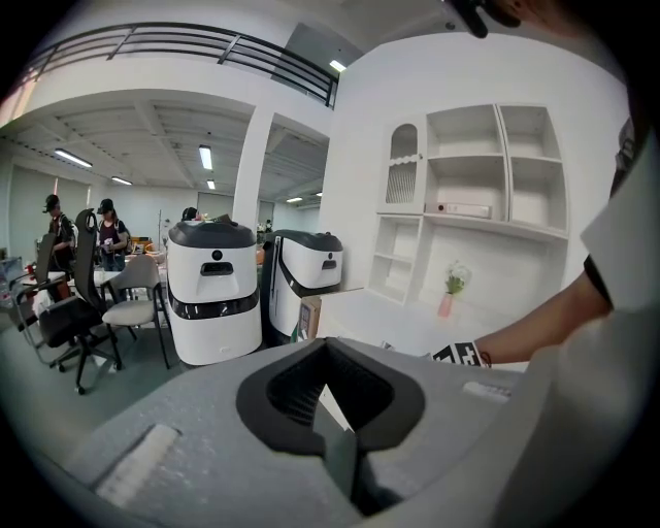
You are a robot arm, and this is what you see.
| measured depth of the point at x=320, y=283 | 1.2 meters |
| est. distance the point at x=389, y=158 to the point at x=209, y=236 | 1.1 meters |
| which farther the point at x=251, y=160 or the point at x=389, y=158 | the point at x=251, y=160 |
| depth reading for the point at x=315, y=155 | 2.6 meters |
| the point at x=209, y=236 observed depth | 0.7 meters |
